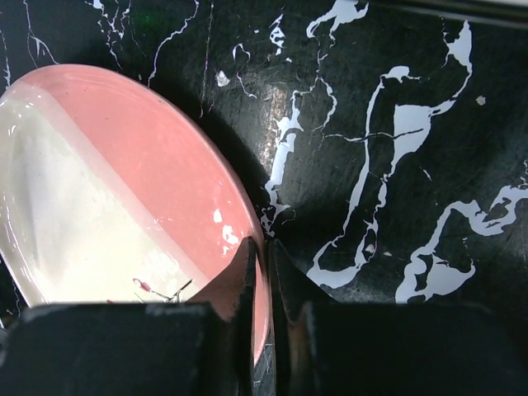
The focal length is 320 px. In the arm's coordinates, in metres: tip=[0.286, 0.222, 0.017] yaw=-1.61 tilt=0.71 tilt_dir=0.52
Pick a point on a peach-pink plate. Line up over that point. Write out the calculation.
Peach-pink plate: at (124, 206)
Where the gripper would land: (269, 238)
Error right in the picture ≈ -0.081 m
Error up in the picture ≈ 0.009 m
Picture right, in the arm's axes = (cos(yaw), sin(yaw)) = (cos(-1.61), sin(-1.61)) = (-0.039, -0.999)
Picture up, in the arm's axes = (-sin(yaw), cos(yaw)) = (0.999, -0.039)
Move = error right × picture right + error up × picture up = -0.081 × (-0.039, -0.999) + 0.009 × (0.999, -0.039) = (0.012, 0.081) m
New position = tip + move = (0.286, 0.222) + (0.012, 0.081) = (0.298, 0.303) m
Length of the move = √(0.012² + 0.081²) = 0.082 m
Lined up before the move (within 0.02 m)? 0.082 ≥ 0.02, so no
